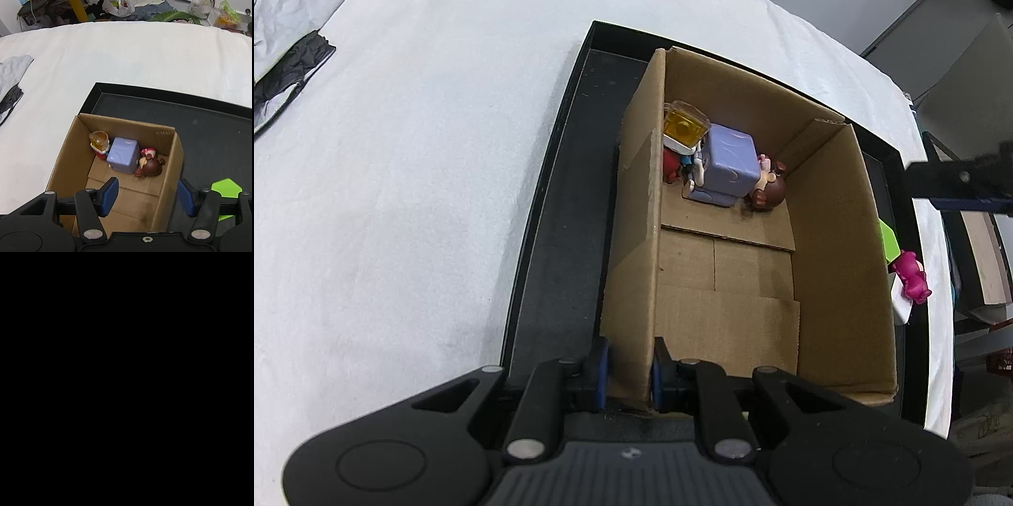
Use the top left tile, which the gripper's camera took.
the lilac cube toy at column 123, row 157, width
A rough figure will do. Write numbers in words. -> five centimetres
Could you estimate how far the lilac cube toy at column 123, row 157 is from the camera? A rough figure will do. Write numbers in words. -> twenty-eight centimetres
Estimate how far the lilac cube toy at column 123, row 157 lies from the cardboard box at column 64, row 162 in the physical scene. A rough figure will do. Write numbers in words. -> nine centimetres
